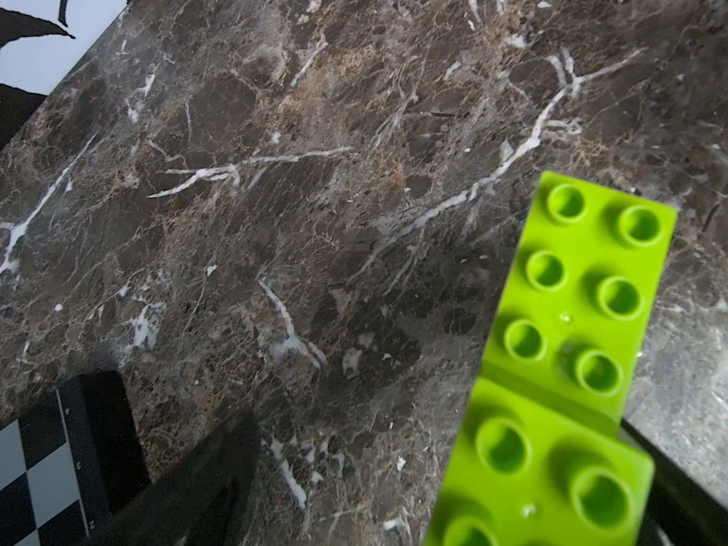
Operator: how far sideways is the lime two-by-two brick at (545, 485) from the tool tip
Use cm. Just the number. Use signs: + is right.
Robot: 2.2
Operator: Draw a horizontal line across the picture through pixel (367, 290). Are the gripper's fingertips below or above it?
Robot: below
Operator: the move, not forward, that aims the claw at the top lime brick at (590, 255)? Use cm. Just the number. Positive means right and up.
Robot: (4.1, 4.5)
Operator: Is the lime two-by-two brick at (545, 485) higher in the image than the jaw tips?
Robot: no
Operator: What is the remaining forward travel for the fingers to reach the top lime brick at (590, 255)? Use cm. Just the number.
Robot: 0.8
